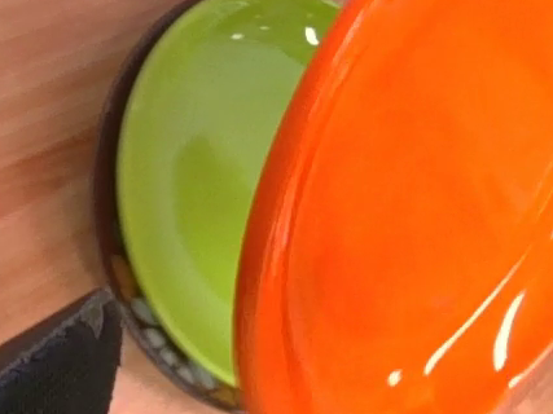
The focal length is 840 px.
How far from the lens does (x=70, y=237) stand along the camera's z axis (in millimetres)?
279

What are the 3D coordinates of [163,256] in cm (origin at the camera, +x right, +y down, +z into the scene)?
(-3.6, 1.6, 27.4)

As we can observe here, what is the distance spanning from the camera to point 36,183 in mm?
273

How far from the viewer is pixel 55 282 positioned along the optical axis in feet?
0.901

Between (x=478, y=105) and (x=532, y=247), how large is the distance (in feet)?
0.174

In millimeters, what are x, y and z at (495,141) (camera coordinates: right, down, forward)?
(52, -15, 196)

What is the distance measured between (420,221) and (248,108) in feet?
0.457

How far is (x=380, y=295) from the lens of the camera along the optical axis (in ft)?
0.608

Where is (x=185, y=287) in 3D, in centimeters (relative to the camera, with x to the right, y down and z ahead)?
(-2.9, 2.7, 28.0)

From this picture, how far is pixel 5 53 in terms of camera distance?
0.884 feet

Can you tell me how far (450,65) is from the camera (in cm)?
17.2

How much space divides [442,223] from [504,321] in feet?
0.139

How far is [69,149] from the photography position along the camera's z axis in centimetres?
28.0

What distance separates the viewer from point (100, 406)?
5.60 inches

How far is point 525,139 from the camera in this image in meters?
0.204
